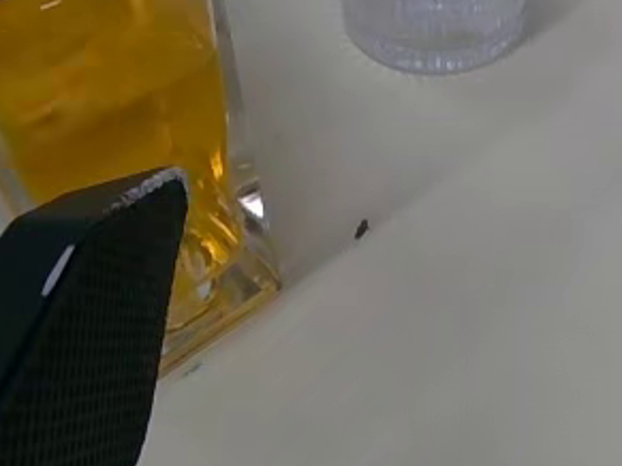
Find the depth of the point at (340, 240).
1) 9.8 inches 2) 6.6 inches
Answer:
1
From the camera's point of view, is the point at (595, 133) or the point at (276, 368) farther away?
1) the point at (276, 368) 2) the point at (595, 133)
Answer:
2
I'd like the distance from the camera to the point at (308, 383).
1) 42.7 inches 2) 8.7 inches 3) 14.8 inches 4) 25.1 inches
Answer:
2
